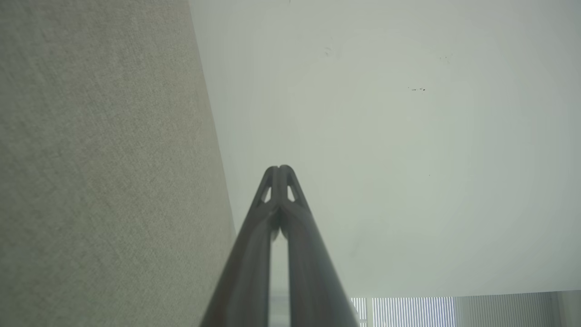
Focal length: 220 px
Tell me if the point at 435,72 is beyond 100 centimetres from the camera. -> no
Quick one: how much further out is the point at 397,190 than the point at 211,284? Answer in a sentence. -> I'd say 39.5 centimetres.
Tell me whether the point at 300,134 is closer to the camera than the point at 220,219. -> no
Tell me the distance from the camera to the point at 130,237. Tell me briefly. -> 18.9 centimetres from the camera.
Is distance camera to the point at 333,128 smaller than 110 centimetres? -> yes
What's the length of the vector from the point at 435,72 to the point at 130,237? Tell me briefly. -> About 69.0 centimetres.
